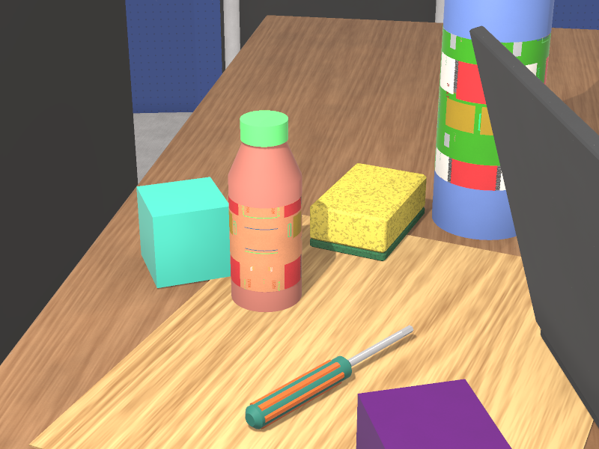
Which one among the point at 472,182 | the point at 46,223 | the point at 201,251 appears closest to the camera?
the point at 201,251

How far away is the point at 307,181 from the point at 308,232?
0.099 metres

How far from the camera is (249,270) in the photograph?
2.268ft

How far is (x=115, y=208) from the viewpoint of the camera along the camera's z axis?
1442mm

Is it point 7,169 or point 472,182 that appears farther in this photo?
point 7,169

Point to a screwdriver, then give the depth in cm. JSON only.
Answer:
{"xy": [310, 385], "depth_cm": 60.5}

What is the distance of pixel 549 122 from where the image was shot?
480 millimetres

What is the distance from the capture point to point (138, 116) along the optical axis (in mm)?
3720

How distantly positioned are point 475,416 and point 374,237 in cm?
26.6

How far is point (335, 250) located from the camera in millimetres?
779

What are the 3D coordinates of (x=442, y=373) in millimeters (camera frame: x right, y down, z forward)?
(85, 88, 638)

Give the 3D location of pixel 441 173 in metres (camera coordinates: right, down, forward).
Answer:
(0.105, -0.037, 0.802)

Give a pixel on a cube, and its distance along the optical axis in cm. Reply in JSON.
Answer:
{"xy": [184, 231], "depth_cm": 72.0}

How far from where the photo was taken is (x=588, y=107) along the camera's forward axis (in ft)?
3.495

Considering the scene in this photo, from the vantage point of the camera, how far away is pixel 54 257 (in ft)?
4.059

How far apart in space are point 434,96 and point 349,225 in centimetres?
36.7

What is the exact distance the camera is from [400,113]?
1049 millimetres

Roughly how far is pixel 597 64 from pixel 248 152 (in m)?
0.651

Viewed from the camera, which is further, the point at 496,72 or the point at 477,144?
the point at 477,144
